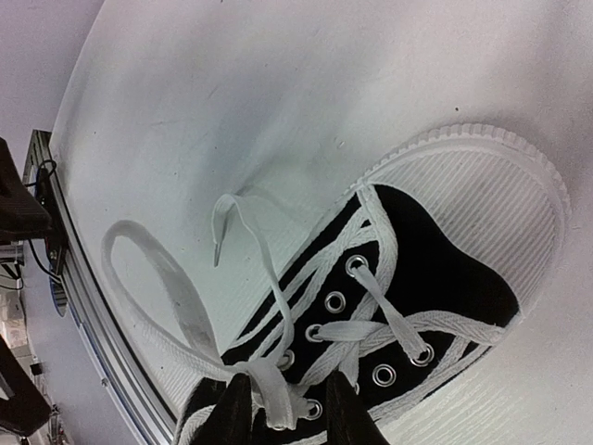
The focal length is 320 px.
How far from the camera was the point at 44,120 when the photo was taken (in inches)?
17.92

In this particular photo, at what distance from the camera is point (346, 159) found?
6.44 inches

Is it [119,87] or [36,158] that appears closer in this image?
[119,87]

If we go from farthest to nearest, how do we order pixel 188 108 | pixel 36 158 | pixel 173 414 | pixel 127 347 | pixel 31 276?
1. pixel 31 276
2. pixel 36 158
3. pixel 127 347
4. pixel 173 414
5. pixel 188 108

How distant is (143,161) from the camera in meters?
0.270

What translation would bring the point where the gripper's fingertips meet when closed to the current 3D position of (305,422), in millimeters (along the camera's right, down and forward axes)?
(3, 23, 9)

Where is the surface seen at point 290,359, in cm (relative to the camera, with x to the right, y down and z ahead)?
(0.0, 5.0, 11.0)

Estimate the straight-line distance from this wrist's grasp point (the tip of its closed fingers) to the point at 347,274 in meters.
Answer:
0.044

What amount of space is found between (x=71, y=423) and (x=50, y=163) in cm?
51.7

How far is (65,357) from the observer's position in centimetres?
41.8

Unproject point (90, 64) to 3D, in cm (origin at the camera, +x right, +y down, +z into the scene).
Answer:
(-29.6, -23.6, 37.1)

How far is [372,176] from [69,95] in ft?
1.776

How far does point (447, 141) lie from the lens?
0.102m

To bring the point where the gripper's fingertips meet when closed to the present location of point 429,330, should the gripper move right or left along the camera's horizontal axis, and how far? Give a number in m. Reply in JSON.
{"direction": "right", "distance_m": 0.045}

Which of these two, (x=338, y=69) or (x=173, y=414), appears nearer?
(x=338, y=69)

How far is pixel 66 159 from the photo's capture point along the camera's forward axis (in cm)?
40.4

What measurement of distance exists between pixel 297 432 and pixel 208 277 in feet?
0.455

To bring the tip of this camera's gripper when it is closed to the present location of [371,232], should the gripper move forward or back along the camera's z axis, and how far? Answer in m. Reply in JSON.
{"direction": "forward", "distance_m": 0.021}

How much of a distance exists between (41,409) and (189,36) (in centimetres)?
28.1

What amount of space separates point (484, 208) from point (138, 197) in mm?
274

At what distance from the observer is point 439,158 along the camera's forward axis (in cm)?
10.2

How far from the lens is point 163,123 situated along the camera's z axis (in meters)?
0.253

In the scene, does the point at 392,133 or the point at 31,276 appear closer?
the point at 392,133

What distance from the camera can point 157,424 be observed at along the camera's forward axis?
25.7 cm

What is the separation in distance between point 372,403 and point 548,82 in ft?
0.524

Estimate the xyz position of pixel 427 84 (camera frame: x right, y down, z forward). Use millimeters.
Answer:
(69, -69, 139)

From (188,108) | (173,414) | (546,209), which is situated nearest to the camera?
(546,209)
